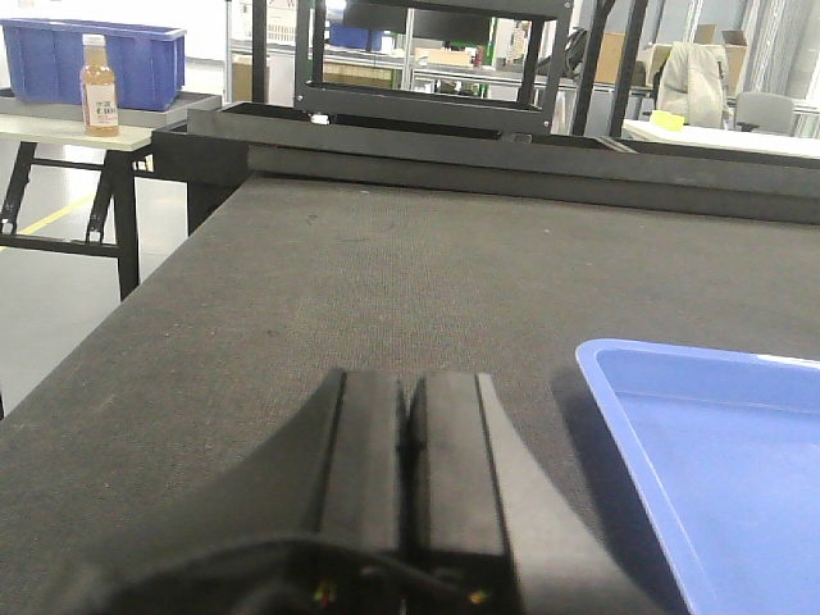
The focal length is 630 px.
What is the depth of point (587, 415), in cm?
41.2
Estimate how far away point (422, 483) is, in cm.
8.2
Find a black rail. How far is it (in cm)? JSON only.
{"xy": [513, 154], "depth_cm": 94.8}
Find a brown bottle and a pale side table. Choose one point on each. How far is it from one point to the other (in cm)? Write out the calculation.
Brown bottle: at (98, 86), depth ≈ 115.7 cm
Pale side table: at (67, 130), depth ≈ 119.2 cm
Gap across the image ≈ 10.2 cm
Depth gap = 119.2 − 115.7 = 3.5 cm
Distance = √(gap across the image² + depth gap²) = √(10.2² + 3.5²) = 10.8 cm
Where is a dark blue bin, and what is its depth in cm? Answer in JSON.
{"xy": [141, 69], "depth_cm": 128.2}
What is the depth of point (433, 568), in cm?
7.2
